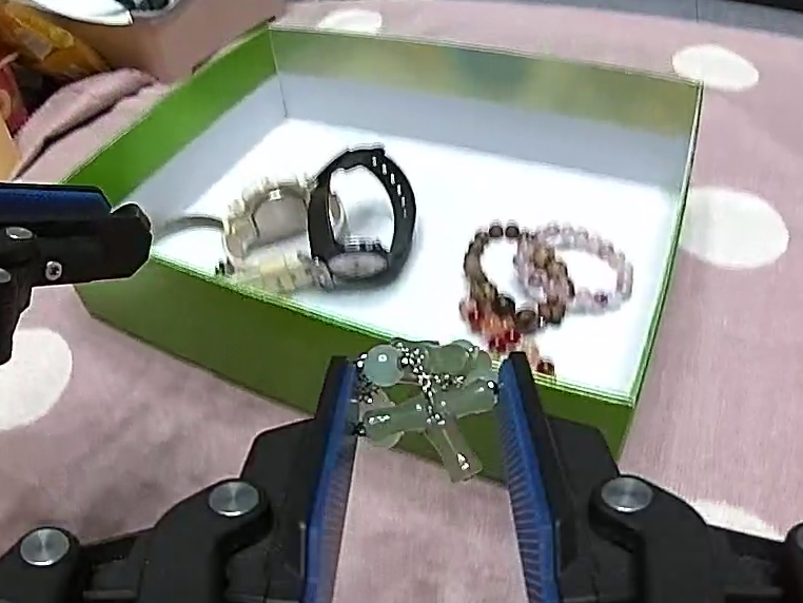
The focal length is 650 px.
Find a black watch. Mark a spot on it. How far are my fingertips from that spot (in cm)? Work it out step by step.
Where the fingertips would meet: at (437, 387), depth ≈ 12.9 cm
Black watch: at (350, 259), depth ≈ 29.5 cm
Ahead = object depth − fingertip depth = 29.5 − 12.9 = 16.6 cm
Right of the fingertips ≈ -3.8 cm
Down from the fingertips ≈ -1.3 cm
Straight-line distance = √(ahead² + right² + down²) = √(16.6² + (-3.8)² + (-1.3)²) = 17.1 cm
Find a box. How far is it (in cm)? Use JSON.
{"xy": [496, 136], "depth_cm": 38.0}
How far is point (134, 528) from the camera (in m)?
0.215
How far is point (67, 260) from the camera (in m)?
0.145
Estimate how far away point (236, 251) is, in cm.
32.5
